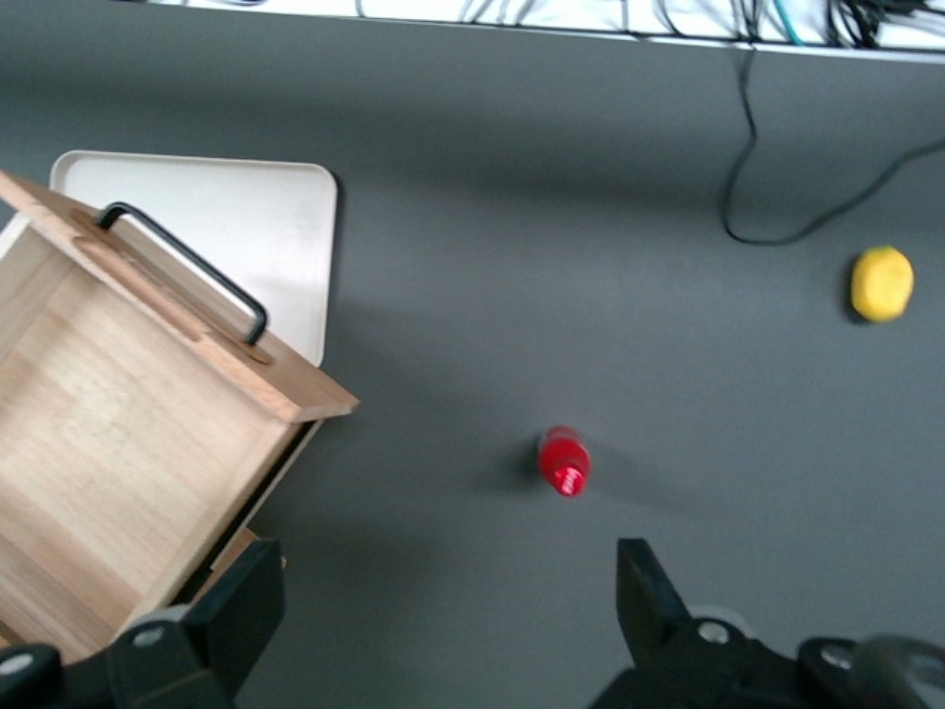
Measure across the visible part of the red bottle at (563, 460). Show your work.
True span ≈ 4.9 cm
Endpoints: (539, 460), (589, 460)
Apparent span = 589 − 539 = 50 px
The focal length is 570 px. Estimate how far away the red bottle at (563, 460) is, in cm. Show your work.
Distance from the camera = focal length × true span ÷ apparent span = 570 × 4.9 ÷ 50 = 55.9 cm
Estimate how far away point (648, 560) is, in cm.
12.7
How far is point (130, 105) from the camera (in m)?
0.724
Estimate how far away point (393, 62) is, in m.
0.696
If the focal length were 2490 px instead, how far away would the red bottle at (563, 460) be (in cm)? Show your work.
Distance from the camera = focal length × true span ÷ apparent span = 2490 × 4.9 ÷ 50 = 244.0 cm
